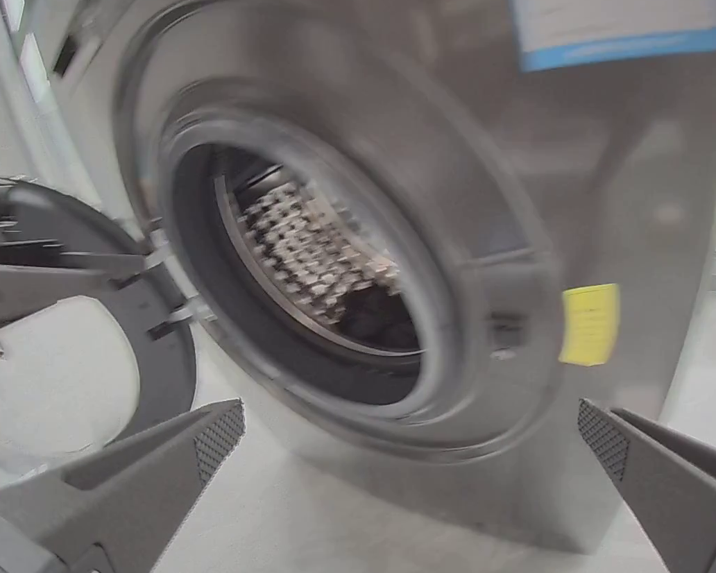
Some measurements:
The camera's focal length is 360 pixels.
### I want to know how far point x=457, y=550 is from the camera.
Roughly 0.481 m from the viewpoint.

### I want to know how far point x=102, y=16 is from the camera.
Roughly 0.200 m from the viewpoint.

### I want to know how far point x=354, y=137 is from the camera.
Roughly 0.169 m from the viewpoint.

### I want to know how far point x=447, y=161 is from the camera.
Roughly 0.146 m from the viewpoint.

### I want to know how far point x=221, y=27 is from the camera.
Roughly 0.161 m from the viewpoint.

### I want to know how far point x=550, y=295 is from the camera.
Roughly 0.158 m from the viewpoint.

